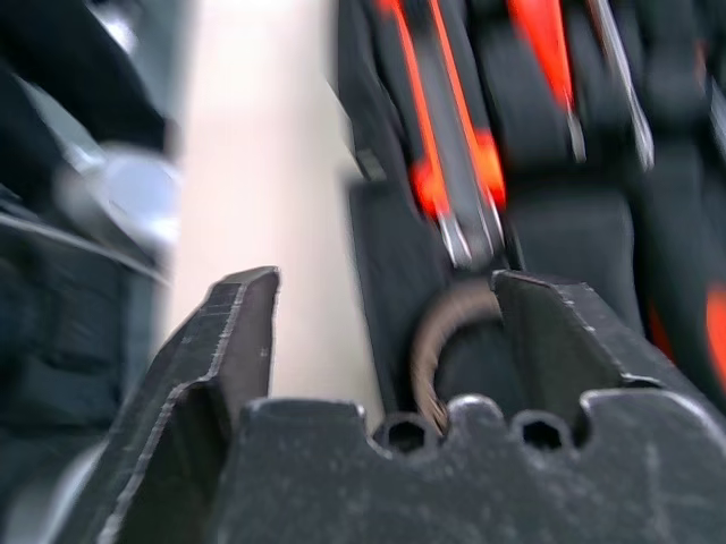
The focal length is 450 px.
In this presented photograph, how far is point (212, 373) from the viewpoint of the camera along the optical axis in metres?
0.06

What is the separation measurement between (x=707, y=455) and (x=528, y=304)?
42 mm

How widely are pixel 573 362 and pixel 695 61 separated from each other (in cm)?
13.6

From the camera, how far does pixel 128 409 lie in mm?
62

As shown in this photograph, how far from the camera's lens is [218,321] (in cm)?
7.1

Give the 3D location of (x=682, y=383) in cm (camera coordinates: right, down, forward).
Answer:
(4.5, 1.6, 6.1)

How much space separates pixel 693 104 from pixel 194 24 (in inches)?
9.14

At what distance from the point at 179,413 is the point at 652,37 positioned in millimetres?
184

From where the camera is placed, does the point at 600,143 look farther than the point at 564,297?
Yes

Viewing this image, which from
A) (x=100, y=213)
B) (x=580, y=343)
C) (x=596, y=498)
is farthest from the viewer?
(x=100, y=213)

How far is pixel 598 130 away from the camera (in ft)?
0.48

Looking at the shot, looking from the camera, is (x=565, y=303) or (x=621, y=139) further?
(x=621, y=139)

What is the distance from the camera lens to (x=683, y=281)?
12.9 centimetres

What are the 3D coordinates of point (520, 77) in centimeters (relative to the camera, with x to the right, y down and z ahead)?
(5.5, -6.5, 15.2)

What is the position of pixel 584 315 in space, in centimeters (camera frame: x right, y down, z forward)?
(3.7, 0.8, 7.2)

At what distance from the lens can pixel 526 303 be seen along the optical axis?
0.295ft

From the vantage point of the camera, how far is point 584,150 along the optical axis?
14.7cm

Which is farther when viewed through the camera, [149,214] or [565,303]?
[149,214]

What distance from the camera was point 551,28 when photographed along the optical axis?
0.15m

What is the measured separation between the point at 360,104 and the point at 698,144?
0.359ft

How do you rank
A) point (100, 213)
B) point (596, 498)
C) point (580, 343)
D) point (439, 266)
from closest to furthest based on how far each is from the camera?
1. point (596, 498)
2. point (580, 343)
3. point (439, 266)
4. point (100, 213)

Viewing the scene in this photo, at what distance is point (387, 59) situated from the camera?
0.526 ft

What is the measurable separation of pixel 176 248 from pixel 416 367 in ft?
0.38
